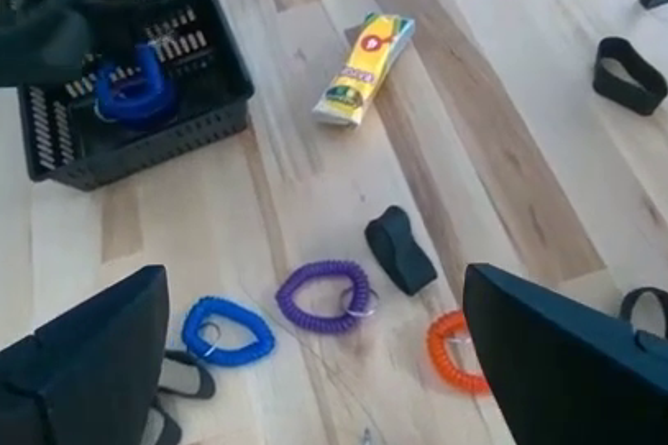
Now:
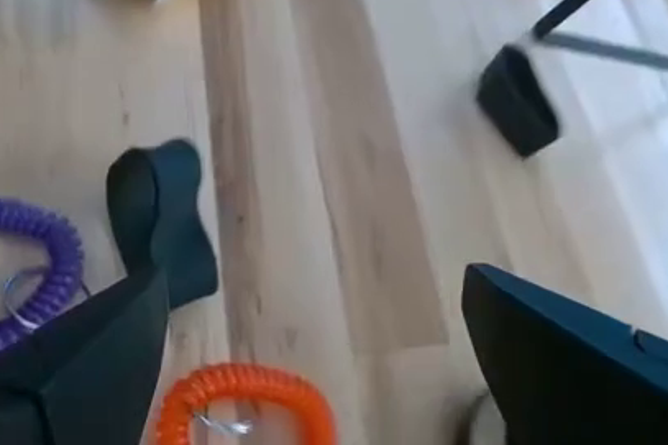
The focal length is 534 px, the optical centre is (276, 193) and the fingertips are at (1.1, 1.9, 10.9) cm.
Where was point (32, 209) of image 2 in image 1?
[336, 261]
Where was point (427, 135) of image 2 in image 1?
[556, 130]
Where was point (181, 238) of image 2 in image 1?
[410, 257]
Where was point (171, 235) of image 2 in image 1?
[404, 257]
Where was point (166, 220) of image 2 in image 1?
[399, 251]
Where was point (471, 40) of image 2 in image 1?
[580, 38]
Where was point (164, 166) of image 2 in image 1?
[389, 224]
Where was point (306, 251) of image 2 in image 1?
[487, 237]
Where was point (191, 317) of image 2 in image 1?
[430, 291]
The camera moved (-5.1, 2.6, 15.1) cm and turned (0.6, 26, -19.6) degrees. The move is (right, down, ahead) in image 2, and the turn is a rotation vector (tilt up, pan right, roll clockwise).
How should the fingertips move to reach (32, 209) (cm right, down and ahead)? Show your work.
Same point in image 1: (336, 261)
Lens distortion: small, but the parallax is too slight for a reliable depth
Depth ≈ 16.2 cm
Right of the camera = (x - centre x) · depth / focal length = (32 - 276) · 16.2 / 534 = -7.4 cm
Down from the camera = (y - centre y) · depth / focal length = (209 - 193) · 16.2 / 534 = 0.5 cm
Offset = (right, down, depth) - fingertips = (-7.4, 0.5, 16.2) - (1.1, 1.9, 10.9) = (-8.5, -1.4, 5.3) cm
Would closing now pinch that exact spot? no
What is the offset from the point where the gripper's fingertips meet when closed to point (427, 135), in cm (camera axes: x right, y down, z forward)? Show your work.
Same point in image 1: (556, 130)
Lens distortion: small
With the camera's turn undone = (556, 130) rotated by (-0.6, -26, 19.6) degrees = (299, 190)
Shift in x = 299 - 427 = -128 px
Pixels from centre = 299 - 276 = 23 px
Depth = (focal length · move right - pixels from centre · move ahead) / shift = (534 · (-5.1) - 23 · 15.1) / (-128) = (-2723.4 - 347.3) / (-128) = -3070.7 / (-128) = 24.0 cm
Right of the camera = (x - centre x) · depth / focal length = (427 - 276) · 24.0 / 534 = 6.8 cm
Down from the camera = (y - centre y) · depth / focal length = (135 - 193) · 24.0 / 534 = -2.6 cm
Offset = (right, down, depth) - fingertips = (6.8, -2.6, 24.0) - (1.1, 1.9, 10.9) = (5.7, -4.5, 13.1) cm
Would closing now pinch that exact spot? no
